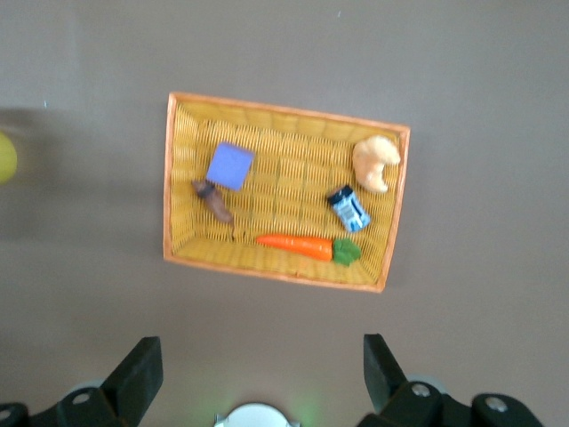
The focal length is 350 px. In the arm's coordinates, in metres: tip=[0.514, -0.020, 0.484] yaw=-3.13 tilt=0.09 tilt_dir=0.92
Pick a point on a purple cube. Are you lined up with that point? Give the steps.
Purple cube: pixel (232, 160)
Spot straight below the gripper: (292, 199)
Gap right in the image ≈ -0.095 m
Gap up in the image ≈ 0.074 m
Image right, in the arm's axes = (cos(yaw), sin(yaw)) = (cos(-3.13), sin(-3.13)) = (-1.000, -0.012)
Image up, in the arm's axes = (-sin(yaw), cos(yaw)) = (0.012, -1.000)
Move = gap right × image right + gap up × image up = -0.095 × (-1.000, -0.012) + 0.074 × (0.012, -1.000) = (0.096, -0.073) m
Target = tip + move = (0.514, -0.020) + (0.096, -0.073) = (0.610, -0.093) m
Distance to move = √(0.096² + (-0.073)²) = 0.121 m
Lined up (within 0.02 m)? 0.121 ≥ 0.02, so no
